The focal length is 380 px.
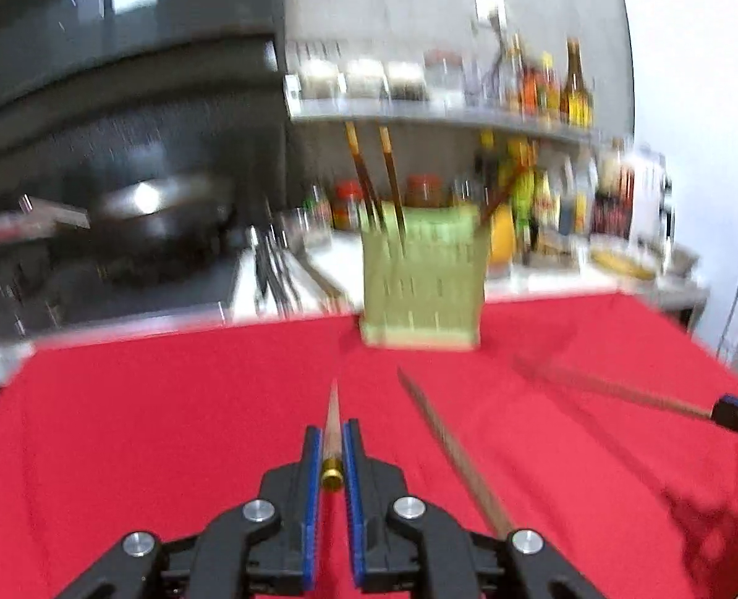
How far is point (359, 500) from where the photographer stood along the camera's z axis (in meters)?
0.080

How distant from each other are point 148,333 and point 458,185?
733mm

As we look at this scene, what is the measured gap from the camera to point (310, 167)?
0.832 m

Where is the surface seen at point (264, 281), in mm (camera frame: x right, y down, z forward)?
(-167, -30, 596)

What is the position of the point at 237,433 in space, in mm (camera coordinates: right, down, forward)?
(-108, 110, 288)

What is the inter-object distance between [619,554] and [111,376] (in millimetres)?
504

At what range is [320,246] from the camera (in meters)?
0.757

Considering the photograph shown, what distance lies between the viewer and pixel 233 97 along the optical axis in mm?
714

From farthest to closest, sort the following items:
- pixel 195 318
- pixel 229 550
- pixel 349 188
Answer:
pixel 349 188 > pixel 195 318 > pixel 229 550

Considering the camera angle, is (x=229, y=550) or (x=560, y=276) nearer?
(x=229, y=550)

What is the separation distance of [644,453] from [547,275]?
44.3 centimetres

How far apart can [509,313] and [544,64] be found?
2.326 feet

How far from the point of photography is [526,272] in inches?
26.22

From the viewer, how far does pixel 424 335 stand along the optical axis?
42.6 cm

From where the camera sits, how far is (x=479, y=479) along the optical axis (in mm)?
248

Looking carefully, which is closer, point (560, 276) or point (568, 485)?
point (568, 485)

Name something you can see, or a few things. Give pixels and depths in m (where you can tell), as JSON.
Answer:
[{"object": "red cloth", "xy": [144, 423], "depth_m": 0.287}, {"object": "brown chopstick", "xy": [332, 417]}, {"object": "dark wok", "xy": [156, 220], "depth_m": 0.488}, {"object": "pale green utensil holder", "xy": [422, 281], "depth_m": 0.399}]

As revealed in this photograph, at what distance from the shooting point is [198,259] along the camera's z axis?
2.123 ft
